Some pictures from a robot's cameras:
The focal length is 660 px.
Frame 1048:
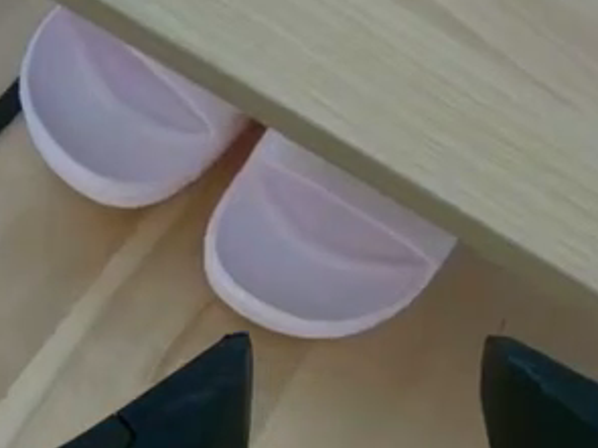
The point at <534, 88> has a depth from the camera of 16.7 cm.
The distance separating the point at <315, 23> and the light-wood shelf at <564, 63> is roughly 6.9 cm.
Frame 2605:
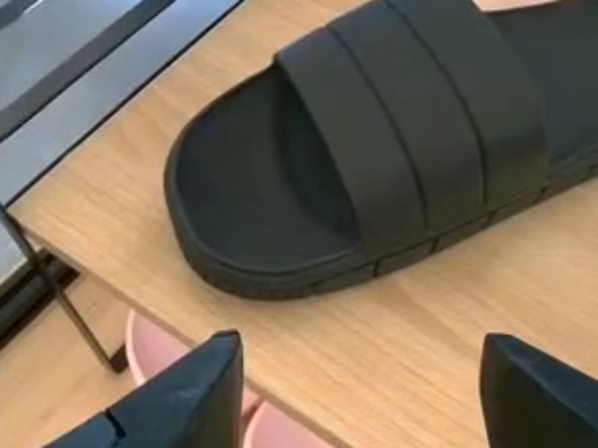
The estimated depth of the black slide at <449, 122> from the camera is 21.6 cm.
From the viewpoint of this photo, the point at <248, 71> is 30.9 cm away.
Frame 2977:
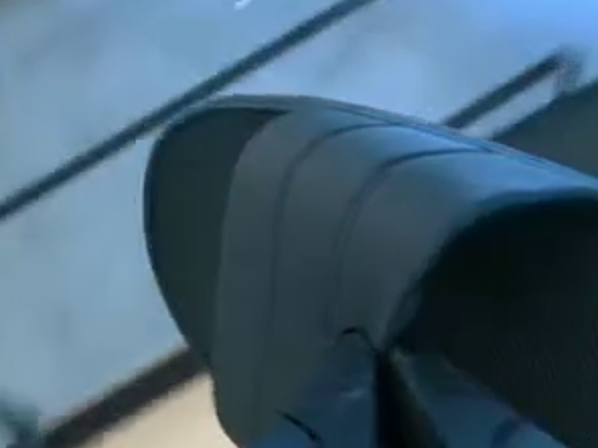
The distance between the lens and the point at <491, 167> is 12.0 cm.
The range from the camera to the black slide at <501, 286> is 13.9 cm.
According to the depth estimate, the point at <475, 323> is 13.8 cm from the camera.
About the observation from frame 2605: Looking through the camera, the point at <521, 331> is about 23.4 cm away.
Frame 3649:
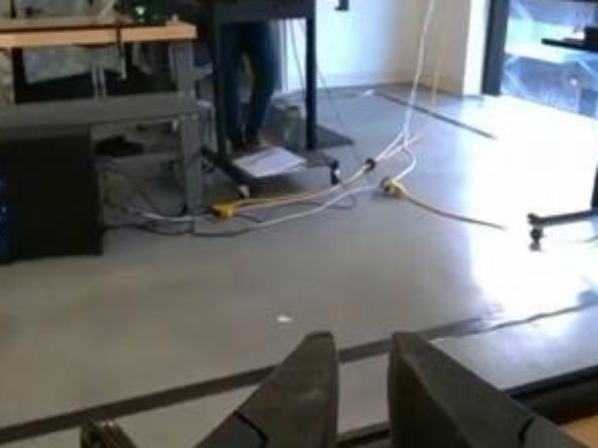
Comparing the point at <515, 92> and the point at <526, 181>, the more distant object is the point at <515, 92>.
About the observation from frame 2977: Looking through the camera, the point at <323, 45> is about 199.0 cm away.
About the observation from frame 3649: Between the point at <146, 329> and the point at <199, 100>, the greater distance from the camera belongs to the point at <199, 100>.
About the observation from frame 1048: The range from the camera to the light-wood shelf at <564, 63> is 17.3 cm.
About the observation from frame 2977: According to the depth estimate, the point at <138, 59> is 215.5 cm from the camera.
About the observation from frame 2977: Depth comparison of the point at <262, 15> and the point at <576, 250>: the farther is the point at <262, 15>.
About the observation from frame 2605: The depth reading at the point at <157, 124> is 28.8 cm.
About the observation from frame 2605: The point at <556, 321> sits 23.7 cm from the camera.
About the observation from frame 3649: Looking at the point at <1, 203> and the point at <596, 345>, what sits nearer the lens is the point at <596, 345>.
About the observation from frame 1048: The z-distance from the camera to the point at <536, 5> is 17.8 cm.
